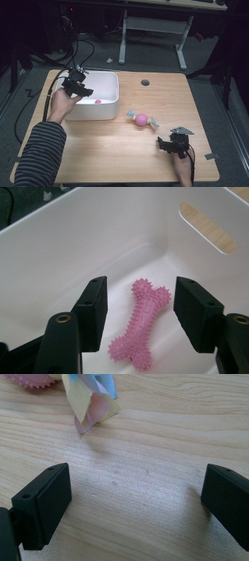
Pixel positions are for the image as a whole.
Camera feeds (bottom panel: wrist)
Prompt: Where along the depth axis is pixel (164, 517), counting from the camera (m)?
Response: Roughly 0.096 m from the viewpoint.

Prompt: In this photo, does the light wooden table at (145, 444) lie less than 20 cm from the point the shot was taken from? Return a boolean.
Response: true

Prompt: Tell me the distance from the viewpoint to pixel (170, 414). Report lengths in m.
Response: I'd estimate 0.131 m.

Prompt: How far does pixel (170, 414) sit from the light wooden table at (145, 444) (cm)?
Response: approx 3.6 cm

